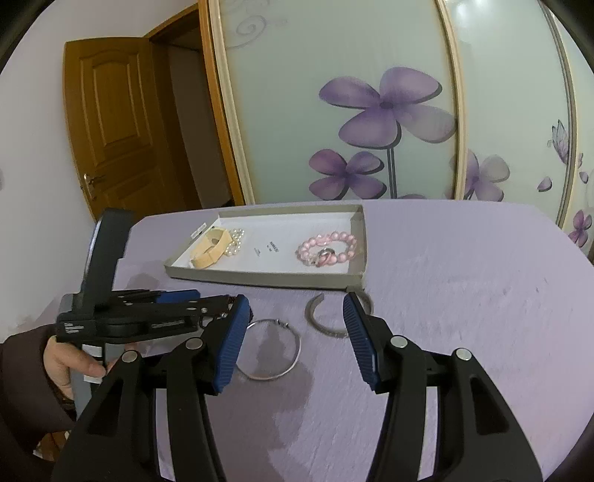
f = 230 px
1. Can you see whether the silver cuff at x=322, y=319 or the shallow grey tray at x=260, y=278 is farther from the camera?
The shallow grey tray
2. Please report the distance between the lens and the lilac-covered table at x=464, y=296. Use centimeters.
About 20.4 cm
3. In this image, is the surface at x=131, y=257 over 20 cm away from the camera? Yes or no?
Yes
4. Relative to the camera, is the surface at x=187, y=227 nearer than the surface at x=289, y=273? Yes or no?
No
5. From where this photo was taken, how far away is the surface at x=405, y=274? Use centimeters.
About 25.8 cm
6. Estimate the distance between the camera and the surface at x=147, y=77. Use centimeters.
About 112.1 cm
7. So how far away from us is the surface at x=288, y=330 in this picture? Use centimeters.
About 21.8 cm
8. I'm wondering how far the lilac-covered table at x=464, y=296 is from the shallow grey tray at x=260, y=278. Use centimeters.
About 24.4 cm
